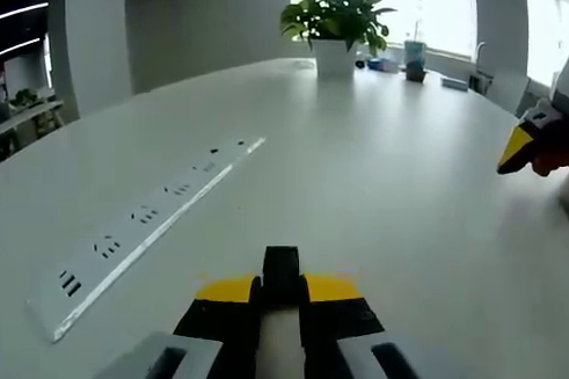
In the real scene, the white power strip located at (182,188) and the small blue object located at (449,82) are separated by 975 mm, point to point.
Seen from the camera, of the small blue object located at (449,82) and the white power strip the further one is the small blue object.
